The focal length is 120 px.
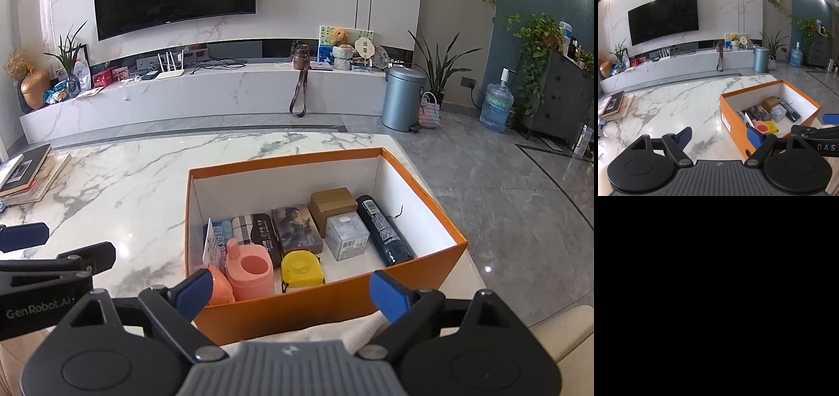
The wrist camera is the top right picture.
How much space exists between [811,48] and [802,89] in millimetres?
1479

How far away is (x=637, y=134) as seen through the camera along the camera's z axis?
369 mm

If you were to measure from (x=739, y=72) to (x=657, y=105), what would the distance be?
152.3 centimetres

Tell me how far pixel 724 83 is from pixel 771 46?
72.37 inches

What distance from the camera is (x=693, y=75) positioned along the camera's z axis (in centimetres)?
176.8

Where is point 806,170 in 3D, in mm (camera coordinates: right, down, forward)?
(49, 40, 40)

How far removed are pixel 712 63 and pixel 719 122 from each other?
5.052ft

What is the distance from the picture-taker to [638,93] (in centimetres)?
63.7

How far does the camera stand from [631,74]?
1580 millimetres

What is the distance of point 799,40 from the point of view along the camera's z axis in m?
1.937

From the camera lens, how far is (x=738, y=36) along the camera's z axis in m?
1.820

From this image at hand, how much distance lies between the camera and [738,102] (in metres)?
0.404

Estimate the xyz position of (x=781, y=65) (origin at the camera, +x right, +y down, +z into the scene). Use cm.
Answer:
(135.7, -71.8, 214.5)

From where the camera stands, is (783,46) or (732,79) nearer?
(732,79)

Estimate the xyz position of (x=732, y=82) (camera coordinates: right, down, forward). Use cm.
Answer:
(7.9, -9.1, 66.9)

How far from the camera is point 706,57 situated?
1741 mm

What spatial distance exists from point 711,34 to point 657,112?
173.0cm

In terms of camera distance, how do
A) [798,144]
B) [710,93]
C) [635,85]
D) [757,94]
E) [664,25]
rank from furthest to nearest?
[635,85], [664,25], [710,93], [757,94], [798,144]

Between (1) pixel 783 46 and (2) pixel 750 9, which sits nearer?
(2) pixel 750 9

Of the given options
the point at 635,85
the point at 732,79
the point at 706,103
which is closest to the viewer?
the point at 706,103

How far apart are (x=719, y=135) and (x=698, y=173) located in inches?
13.13

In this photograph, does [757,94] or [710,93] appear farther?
[710,93]

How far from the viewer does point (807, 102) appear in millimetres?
341
